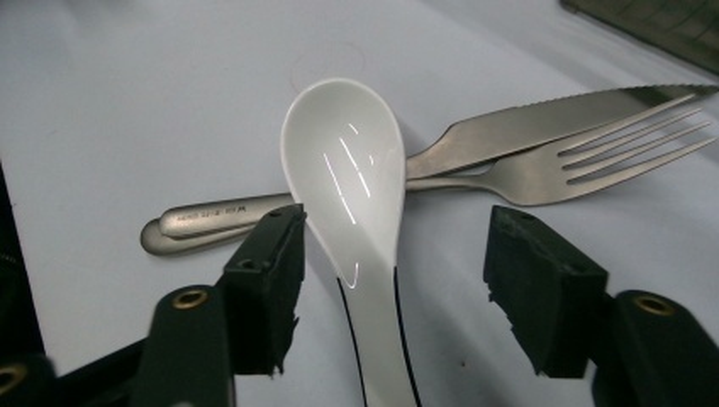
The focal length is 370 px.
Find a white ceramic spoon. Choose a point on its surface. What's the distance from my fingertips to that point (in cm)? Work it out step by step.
Where the fingertips would meet: at (388, 225), depth ≈ 11.2 cm
White ceramic spoon: at (343, 148), depth ≈ 10.8 cm
Forward = object depth - fingertip depth = 10.8 - 11.2 = -0.4 cm
Right of the fingertips ≈ -1.3 cm
Down from the fingertips ≈ -2.3 cm
Straight-line distance = √(forward² + right² + down²) = √((-0.4)² + (-1.3)² + (-2.3)²) = 2.7 cm
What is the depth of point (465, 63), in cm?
16.7
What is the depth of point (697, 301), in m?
0.11
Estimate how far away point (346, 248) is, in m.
0.13
